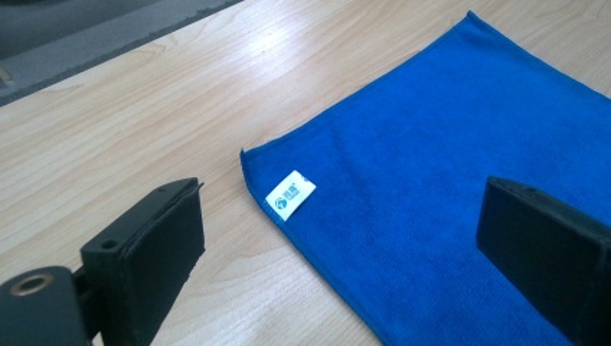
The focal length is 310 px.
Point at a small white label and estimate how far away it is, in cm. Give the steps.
Position in the image: (286, 198)
Endpoints: (280, 183), (300, 204)
Size in pixels = sqrt((300 - 280)^2 + (204 - 183)^2) = 29 px
Actual size: about 2.1 cm
Distance from the camera = focal length * actual size / size in pixels = 310 * 2.1 / 29 = 22.4 cm
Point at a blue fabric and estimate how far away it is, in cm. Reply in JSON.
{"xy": [474, 113], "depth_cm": 26.8}
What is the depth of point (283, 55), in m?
0.30
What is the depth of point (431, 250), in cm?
20.3
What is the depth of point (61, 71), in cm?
111.7
